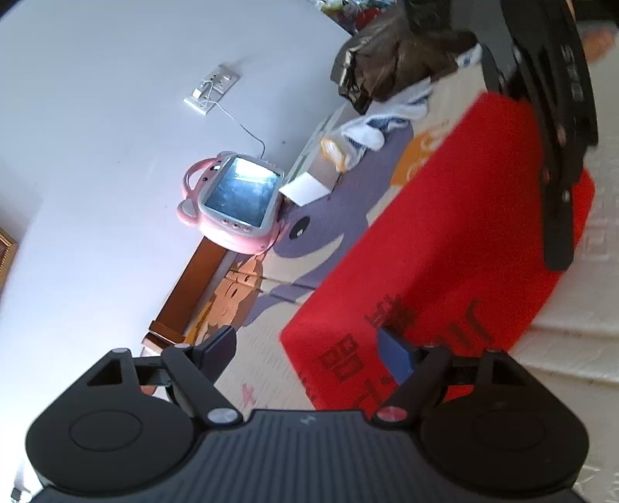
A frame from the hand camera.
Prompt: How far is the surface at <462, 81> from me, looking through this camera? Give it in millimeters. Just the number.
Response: 299

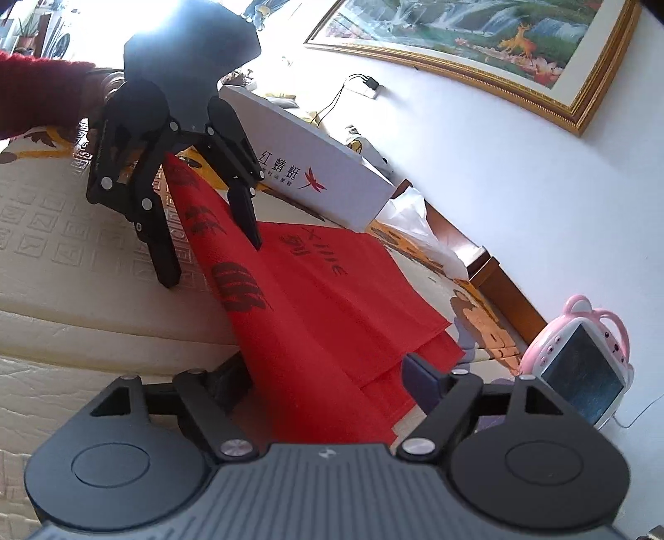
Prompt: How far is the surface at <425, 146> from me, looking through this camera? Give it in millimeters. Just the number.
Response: 1006

